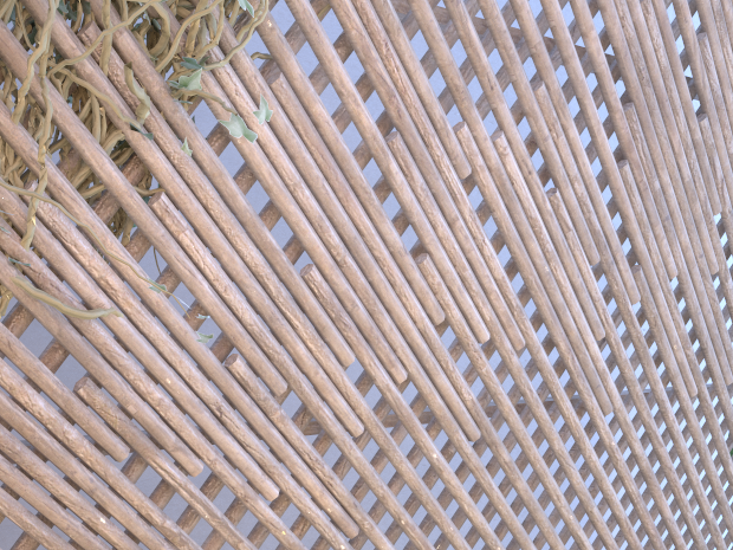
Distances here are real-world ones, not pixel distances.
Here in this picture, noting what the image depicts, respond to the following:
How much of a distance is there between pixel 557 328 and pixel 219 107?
1.02 m

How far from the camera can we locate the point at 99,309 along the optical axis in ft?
5.66

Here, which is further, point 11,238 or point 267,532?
point 267,532

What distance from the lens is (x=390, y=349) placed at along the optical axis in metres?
2.18

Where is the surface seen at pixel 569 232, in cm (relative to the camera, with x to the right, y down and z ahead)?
(48, -9, 255)

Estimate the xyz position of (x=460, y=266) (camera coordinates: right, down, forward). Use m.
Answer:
(0.20, -0.01, 2.31)

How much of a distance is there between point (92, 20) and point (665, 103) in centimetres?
152

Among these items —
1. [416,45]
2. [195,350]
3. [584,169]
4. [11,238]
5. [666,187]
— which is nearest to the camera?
[11,238]

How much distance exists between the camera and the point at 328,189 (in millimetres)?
2056

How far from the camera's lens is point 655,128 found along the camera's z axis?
276cm

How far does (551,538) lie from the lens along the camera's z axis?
2.59 meters

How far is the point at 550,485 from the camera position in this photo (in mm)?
2569

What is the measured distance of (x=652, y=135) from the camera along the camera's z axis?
2741mm

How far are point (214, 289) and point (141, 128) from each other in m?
0.27

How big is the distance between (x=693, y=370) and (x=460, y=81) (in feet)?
3.94

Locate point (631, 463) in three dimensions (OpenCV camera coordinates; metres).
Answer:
(0.78, 0.51, 2.92)

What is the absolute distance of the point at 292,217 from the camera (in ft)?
6.58

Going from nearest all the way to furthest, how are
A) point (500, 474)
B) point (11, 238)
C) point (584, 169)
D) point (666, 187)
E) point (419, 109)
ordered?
1. point (11, 238)
2. point (419, 109)
3. point (584, 169)
4. point (666, 187)
5. point (500, 474)

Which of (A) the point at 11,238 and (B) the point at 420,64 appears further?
(B) the point at 420,64

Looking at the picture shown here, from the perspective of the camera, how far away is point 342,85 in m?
2.08

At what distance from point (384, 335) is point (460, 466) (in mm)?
457

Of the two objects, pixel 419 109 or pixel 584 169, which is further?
pixel 584 169

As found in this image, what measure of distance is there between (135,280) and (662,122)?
1.52 meters
